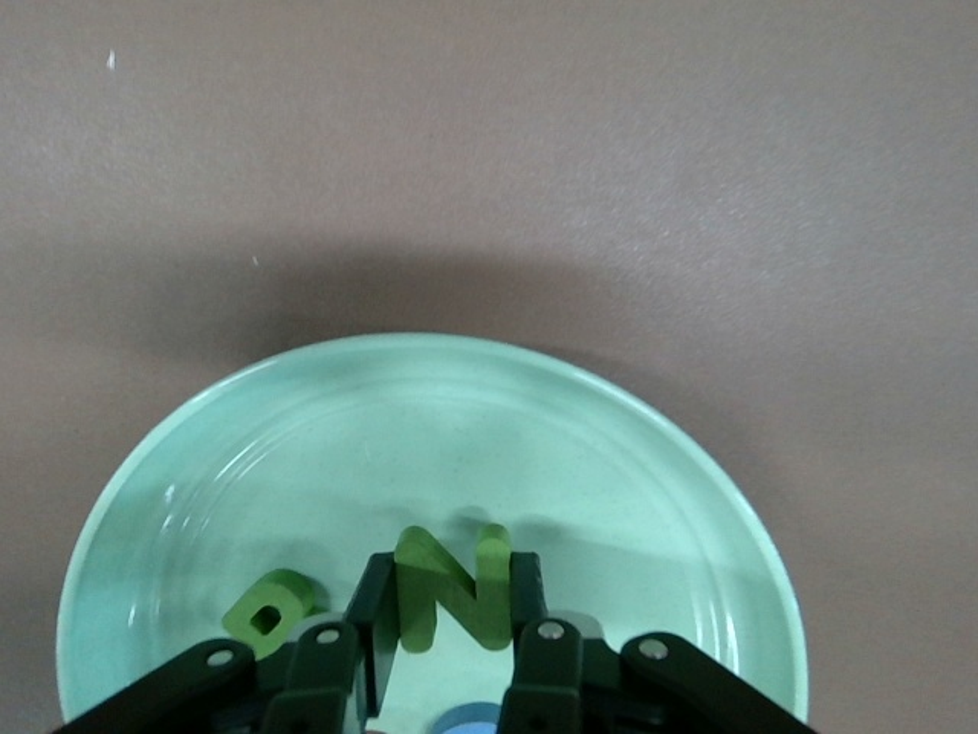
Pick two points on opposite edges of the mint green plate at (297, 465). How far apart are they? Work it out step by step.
True size ≈ 16.9 cm
Edge pixels: (84, 527), (759, 525)
Size in pixels = √((759 - 84)² + (527 - 525)²) = 675 px
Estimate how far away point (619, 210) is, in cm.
15.5
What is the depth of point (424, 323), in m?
0.164
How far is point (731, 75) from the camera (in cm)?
14.8
